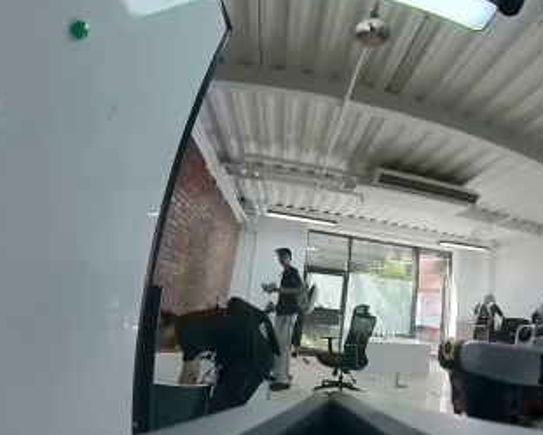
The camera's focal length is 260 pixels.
Figure out whether the spot at pixel (271, 67) or the spot at pixel (507, 215) is nearer the camera.
spot at pixel (271, 67)

Quick check: how far is the spot at pixel (337, 84) from the spot at pixel (271, 67), in feet? No need to be exact. Just the number.
2

which one closer to camera, the spot at pixel (337, 84) or the spot at pixel (494, 222)?
spot at pixel (337, 84)

The spot at pixel (355, 287) vs the spot at pixel (416, 203): is the first one farther from the camera?
yes

